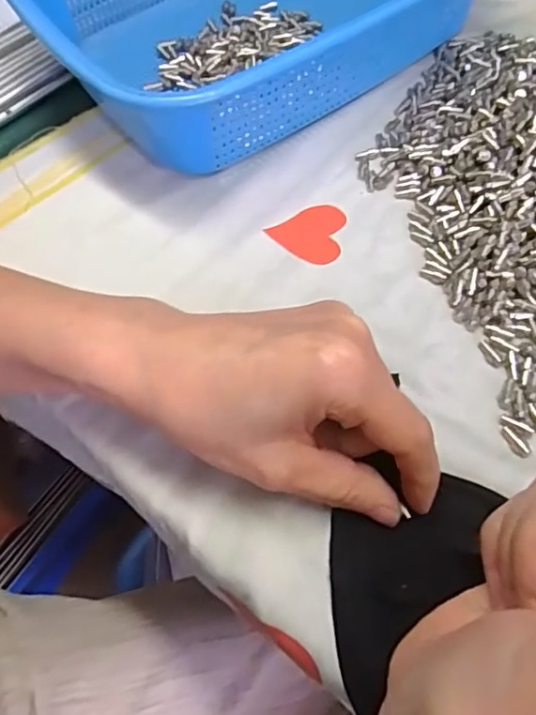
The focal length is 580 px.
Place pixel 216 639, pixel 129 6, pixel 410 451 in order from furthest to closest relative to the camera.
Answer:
pixel 216 639 → pixel 129 6 → pixel 410 451

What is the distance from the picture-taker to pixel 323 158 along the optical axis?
32.3 centimetres

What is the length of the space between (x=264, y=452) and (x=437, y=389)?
8.8 cm

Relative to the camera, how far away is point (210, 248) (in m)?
0.297

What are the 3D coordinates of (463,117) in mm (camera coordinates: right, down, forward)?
(111, -136, 305)

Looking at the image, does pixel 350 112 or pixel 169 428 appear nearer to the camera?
pixel 169 428

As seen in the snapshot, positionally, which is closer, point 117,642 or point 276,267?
point 276,267

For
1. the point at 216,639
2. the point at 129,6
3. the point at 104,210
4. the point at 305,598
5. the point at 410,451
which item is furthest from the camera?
the point at 216,639

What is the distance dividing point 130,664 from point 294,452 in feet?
0.932

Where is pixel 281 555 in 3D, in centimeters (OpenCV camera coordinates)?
(0.6, 7.0, 22.5)

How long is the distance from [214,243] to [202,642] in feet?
0.943

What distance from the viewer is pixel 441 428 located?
23.7cm

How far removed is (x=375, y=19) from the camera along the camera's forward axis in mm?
269

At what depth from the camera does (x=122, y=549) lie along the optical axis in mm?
926

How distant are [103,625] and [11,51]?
0.399m

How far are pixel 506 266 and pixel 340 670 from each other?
0.176 m

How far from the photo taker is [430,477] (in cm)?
20.3

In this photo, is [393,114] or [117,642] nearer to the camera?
[393,114]

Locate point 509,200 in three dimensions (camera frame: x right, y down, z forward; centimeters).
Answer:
(12.1, -7.9, 27.3)

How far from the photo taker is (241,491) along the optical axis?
23.8cm

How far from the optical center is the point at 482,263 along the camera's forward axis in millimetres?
264

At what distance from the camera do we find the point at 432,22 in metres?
0.352
